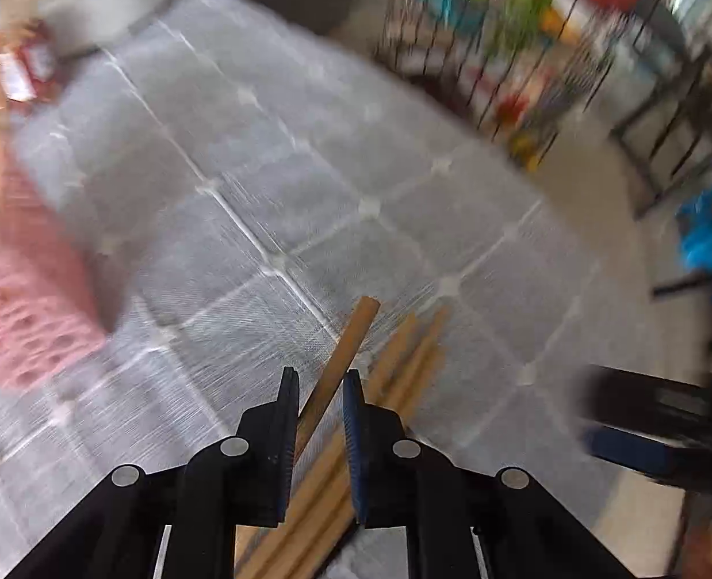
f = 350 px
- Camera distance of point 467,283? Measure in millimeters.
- About 196 millimeters.
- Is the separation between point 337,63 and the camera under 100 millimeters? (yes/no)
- No.
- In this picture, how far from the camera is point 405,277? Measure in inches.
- About 7.4 inches.
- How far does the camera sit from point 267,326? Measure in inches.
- About 6.4 inches.
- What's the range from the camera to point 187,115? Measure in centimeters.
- About 20.7 centimeters.
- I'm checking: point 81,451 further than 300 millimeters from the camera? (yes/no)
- No.
